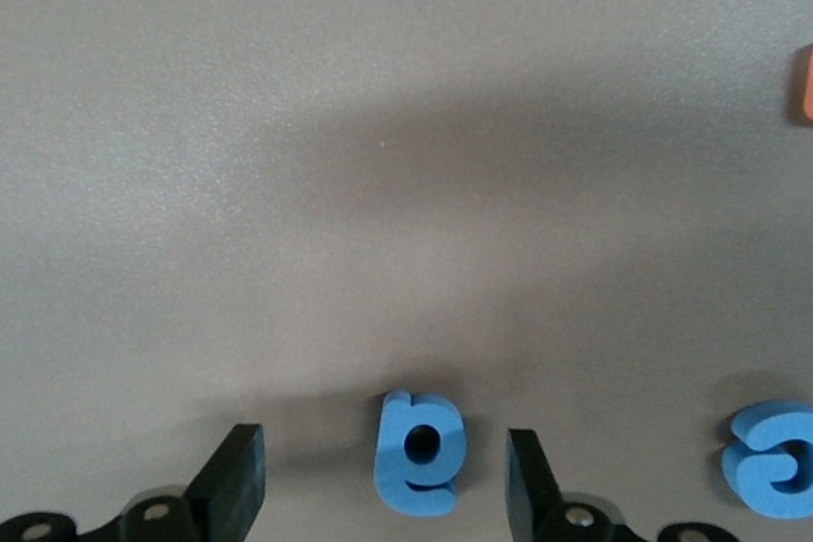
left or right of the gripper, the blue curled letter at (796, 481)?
right
